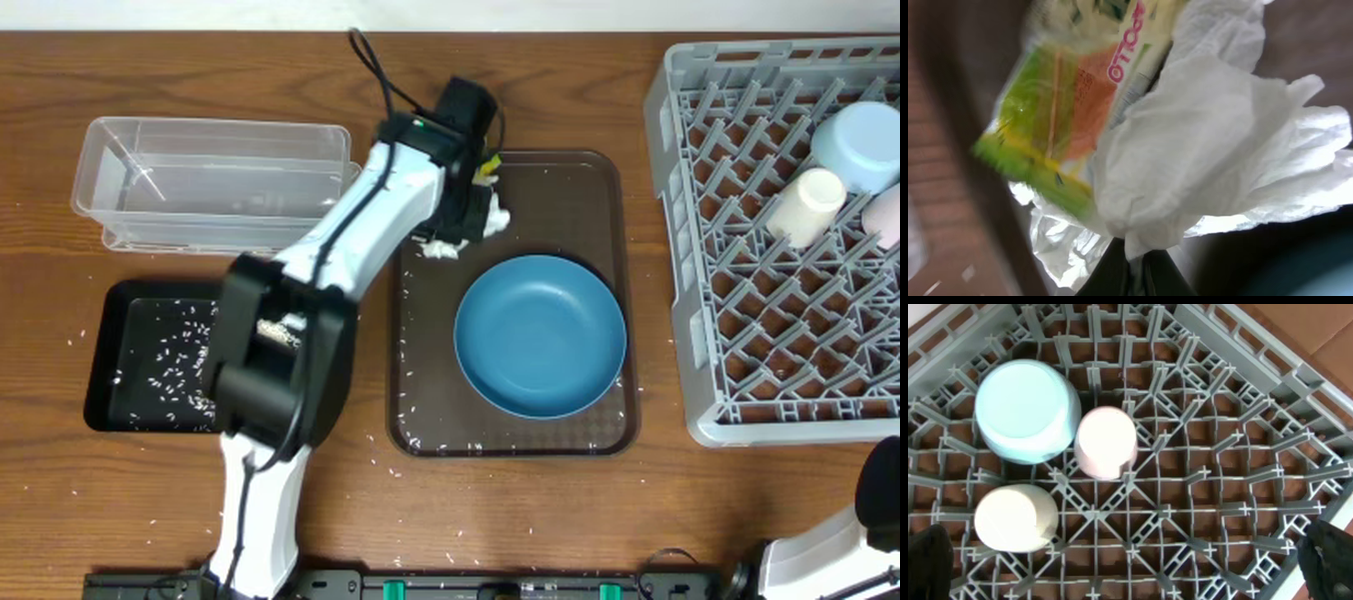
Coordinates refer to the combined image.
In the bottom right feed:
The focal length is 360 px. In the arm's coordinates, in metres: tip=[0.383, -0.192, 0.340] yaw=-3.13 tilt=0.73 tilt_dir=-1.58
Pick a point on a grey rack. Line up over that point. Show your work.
Grey rack: pixel (1254, 393)
Where the gripper would land: (1117, 539)
Error right in the picture: about 0.177 m
Error up in the picture: about 0.180 m
Picture right, in the arm's axes = (cos(yaw), sin(yaw)) = (cos(-3.13), sin(-3.13)) = (-1.000, -0.012)
Picture up, in the arm's axes = (-sin(yaw), cos(yaw)) = (0.012, -1.000)
Move = error right * picture right + error up * picture up = 0.177 * (-1.000, -0.012) + 0.180 * (0.012, -1.000) = (-0.175, -0.182) m
Target = tip + move = (0.383, -0.192) + (-0.175, -0.182) = (0.208, -0.374) m
Distance to move = sqrt((-0.175)^2 + (-0.182)^2) = 0.252 m
Lined up to begin with (within 0.02 m)? 0.252 >= 0.02, so no
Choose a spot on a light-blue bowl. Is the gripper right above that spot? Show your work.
Light-blue bowl: pixel (1028, 410)
Where the gripper would land: (1117, 539)
Error right in the picture: about -0.094 m
Error up in the picture: about 0.126 m
Picture right, in the arm's axes = (cos(yaw), sin(yaw)) = (cos(-3.13), sin(-3.13)) = (-1.000, -0.012)
Picture up, in the arm's axes = (-sin(yaw), cos(yaw)) = (0.012, -1.000)
Move = error right * picture right + error up * picture up = -0.094 * (-1.000, -0.012) + 0.126 * (0.012, -1.000) = (0.096, -0.125) m
Target = tip + move = (0.383, -0.192) + (0.096, -0.125) = (0.479, -0.317) m
Distance to move = sqrt(0.096^2 + (-0.125)^2) = 0.158 m
Lined up (within 0.02 m)? 0.158 >= 0.02, so no
